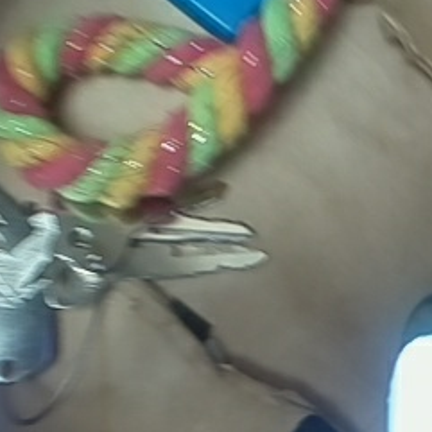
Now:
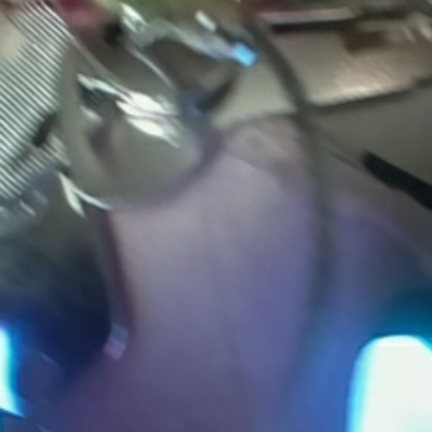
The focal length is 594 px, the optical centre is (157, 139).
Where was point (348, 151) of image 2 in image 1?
[168, 296]
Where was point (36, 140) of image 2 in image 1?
[35, 274]
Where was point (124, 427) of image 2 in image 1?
[56, 403]
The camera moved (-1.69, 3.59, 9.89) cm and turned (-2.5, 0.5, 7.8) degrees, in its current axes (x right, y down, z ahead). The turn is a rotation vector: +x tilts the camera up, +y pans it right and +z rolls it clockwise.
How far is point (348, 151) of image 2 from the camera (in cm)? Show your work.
In image 1: (168, 296)
Lens distortion: small
Without the rotation = (168, 296) rotated by (2.5, -0.5, -7.8) degrees = (182, 266)
Disparity in x = 182 − 348 = -166 px
Pixels from centre = 182 − 157 = 25 px
Depth = (focal length × move right − pixels from centre × move ahead) ÷ disparity = (594 × (-1.69) − 25 × 9.89) ÷ (-166) = (-1003.86 − 247.25) ÷ (-166) = -1251.11 ÷ (-166) = 7.5 cm
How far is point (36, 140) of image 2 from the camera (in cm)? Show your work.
In image 1: (35, 274)
Lens distortion: small
Without the rotation = (35, 274) rotated by (2.5, -0.5, -7.8) degrees = (48, 263)
Disparity in y = 263 − 140 = 123 px
Pixels from centre = 263 − 139 = 124 px
Depth = (focal length × move down − pixels from centre × move ahead) ÷ disparity = (594 × 3.59 − 124 × 9.89) ÷ 123 = (2132.46 − 1226.36) ÷ 123 = 906.1 ÷ 123 = 7.4 cm
